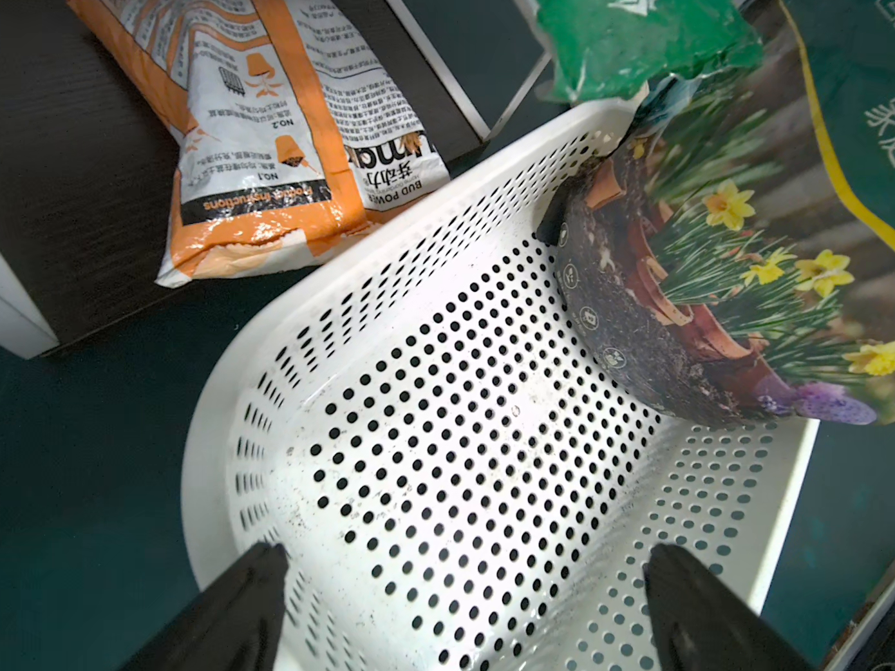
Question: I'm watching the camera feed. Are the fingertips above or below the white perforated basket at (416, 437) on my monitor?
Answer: In the frame, the fingertips are below the white perforated basket at (416, 437).

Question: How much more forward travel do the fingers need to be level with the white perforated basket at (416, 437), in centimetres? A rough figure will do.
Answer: The white perforated basket at (416, 437): 13 cm.

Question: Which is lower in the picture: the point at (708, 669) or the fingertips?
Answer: The point at (708, 669) is lower in the picture.

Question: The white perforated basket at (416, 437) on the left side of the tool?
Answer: Yep

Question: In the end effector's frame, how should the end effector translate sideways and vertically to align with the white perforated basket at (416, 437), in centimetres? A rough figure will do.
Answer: The gripper should go 3 cm to the left and 8 cm down.

